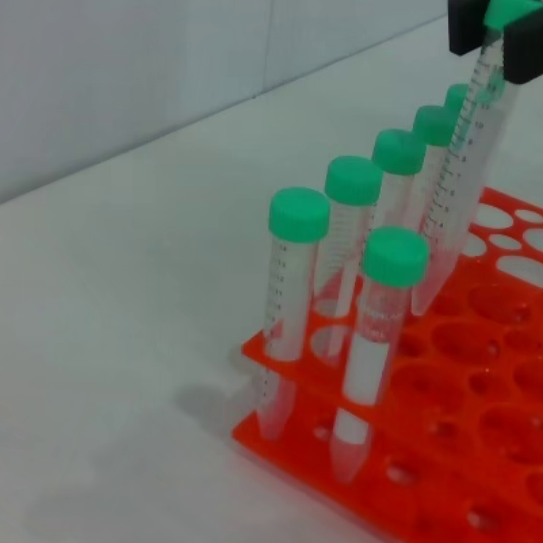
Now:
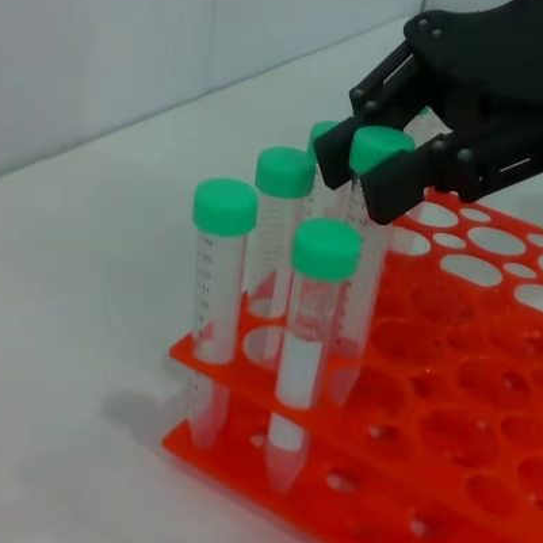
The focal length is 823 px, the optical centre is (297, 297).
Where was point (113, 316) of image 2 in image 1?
[181, 311]
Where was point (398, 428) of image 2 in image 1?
[456, 424]
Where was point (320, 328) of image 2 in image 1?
[387, 330]
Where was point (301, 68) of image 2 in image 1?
[354, 65]
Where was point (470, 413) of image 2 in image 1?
[527, 412]
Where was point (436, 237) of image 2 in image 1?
[492, 239]
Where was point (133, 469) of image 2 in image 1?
[204, 457]
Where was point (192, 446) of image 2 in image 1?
[260, 437]
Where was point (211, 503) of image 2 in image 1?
[278, 490]
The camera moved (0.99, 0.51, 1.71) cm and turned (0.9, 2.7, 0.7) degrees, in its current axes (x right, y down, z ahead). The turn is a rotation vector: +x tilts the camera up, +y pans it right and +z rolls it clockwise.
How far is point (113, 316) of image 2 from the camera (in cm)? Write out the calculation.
Same point in image 1: (181, 311)
Lens distortion: small
With the camera's turn undone = (181, 311) rotated by (-0.9, -2.7, -0.7) degrees = (141, 326)
Disparity in x = 141 - 113 = 28 px
Pixels from centre = 141 - 297 = -156 px
Depth = (focal length × move right - pixels from centre × move ahead) / disparity = (823 × 0.99 - (-156) × 1.71) / 28 = (814.77 - (-266.76)) / 28 = 1081.53 / 28 = 38.6 cm
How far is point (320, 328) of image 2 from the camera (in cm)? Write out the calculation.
Same point in image 1: (387, 330)
Lens distortion: small
With the camera's turn undone = (387, 330) rotated by (-0.9, -2.7, -0.7) degrees = (348, 342)
Disparity in x = 348 - 320 = 28 px
Pixels from centre = 348 - 297 = 51 px
Depth = (focal length × move right - pixels from centre × move ahead) / disparity = (823 × 0.99 - 51 × 1.71) / 28 = (814.77 - 87.21) / 28 = 727.56 / 28 = 26.0 cm
